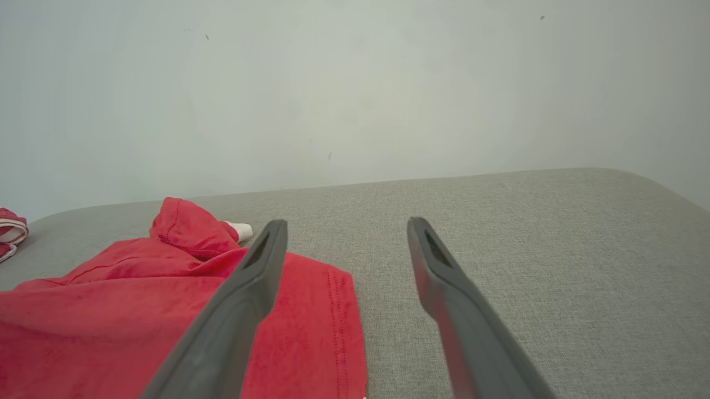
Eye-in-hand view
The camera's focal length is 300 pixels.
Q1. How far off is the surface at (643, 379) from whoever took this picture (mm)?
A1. ~160 mm

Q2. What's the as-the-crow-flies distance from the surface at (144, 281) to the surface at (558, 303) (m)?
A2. ~0.307 m

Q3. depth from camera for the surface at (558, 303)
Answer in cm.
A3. ~21.5 cm

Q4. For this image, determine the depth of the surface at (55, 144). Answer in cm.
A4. ~70.7 cm

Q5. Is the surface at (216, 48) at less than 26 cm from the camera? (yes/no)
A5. no

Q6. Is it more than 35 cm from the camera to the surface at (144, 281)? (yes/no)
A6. no

